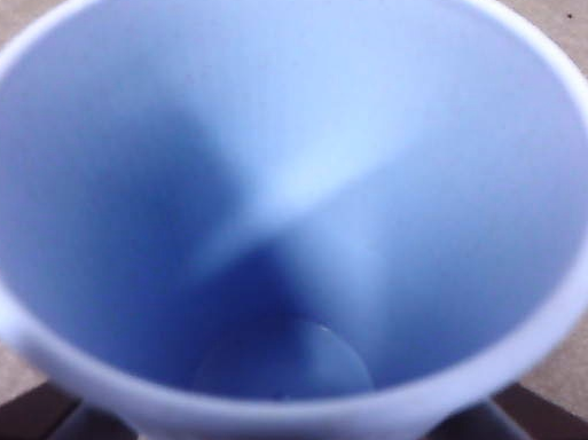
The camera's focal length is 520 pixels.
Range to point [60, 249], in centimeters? 8.2
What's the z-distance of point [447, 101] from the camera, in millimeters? 95
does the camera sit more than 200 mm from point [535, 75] no
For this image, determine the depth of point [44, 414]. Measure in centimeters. 8.2
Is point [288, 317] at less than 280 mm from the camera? yes
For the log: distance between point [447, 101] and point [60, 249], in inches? 2.8
